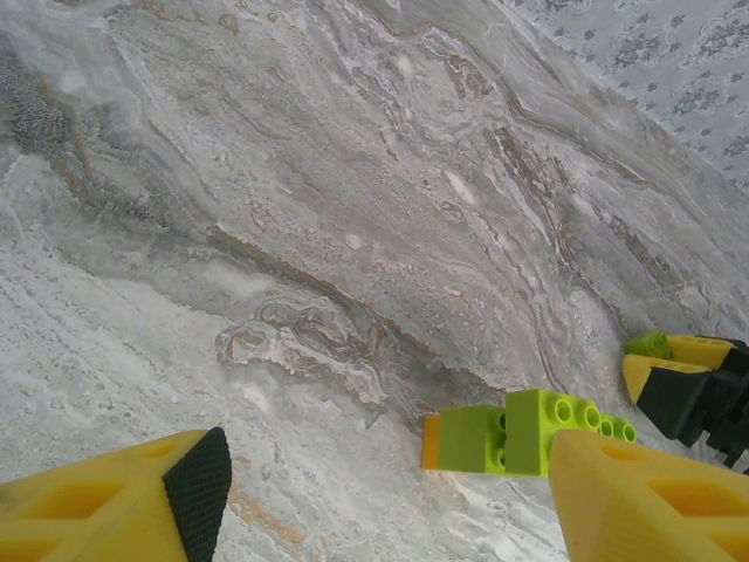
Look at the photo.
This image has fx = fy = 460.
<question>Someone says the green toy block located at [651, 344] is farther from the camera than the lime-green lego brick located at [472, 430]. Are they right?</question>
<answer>Yes</answer>
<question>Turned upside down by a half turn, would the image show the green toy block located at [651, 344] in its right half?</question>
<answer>No</answer>
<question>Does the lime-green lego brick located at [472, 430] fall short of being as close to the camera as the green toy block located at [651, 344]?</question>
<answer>No</answer>
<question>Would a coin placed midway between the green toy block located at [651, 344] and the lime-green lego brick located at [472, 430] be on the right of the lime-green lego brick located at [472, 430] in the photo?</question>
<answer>Yes</answer>
